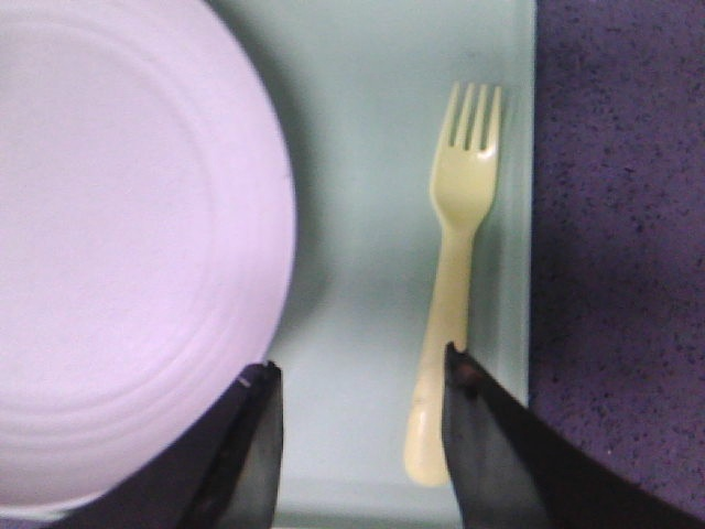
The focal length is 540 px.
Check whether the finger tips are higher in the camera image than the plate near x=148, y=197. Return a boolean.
False

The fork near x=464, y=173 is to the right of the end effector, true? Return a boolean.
True

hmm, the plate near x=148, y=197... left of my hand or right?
Left

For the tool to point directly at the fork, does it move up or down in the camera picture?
Up

